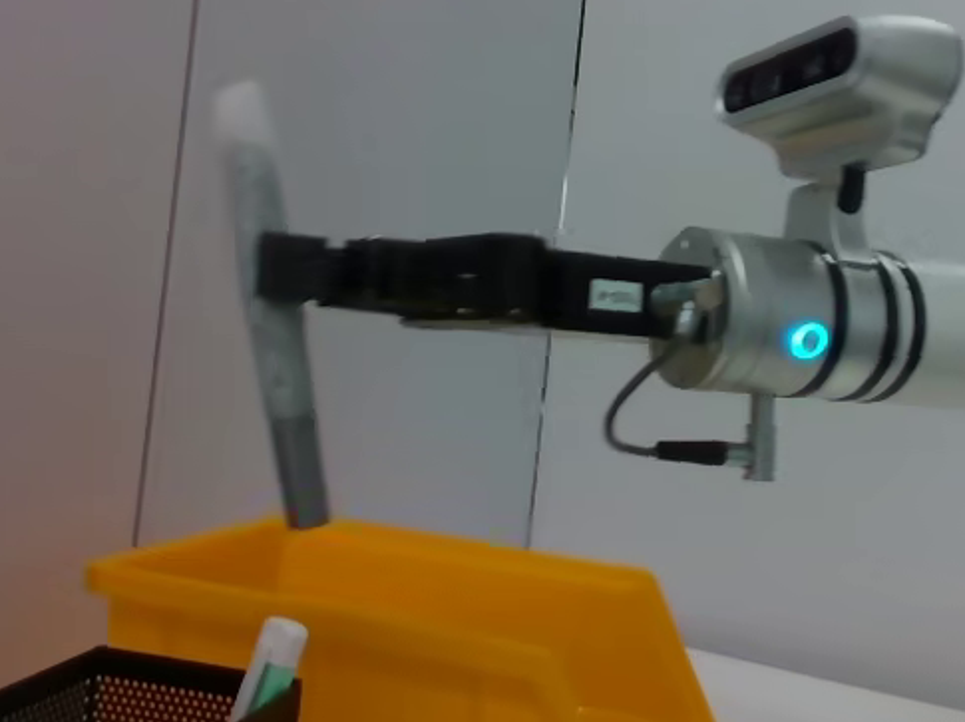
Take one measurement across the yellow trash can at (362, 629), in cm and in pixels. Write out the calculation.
Physical span ≈ 22.5 cm
Endpoints: (110, 629), (675, 629)
Span in the image = 675 - 110 = 565 px
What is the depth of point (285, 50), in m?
0.649
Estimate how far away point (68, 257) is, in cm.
53.0
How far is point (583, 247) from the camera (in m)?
0.950
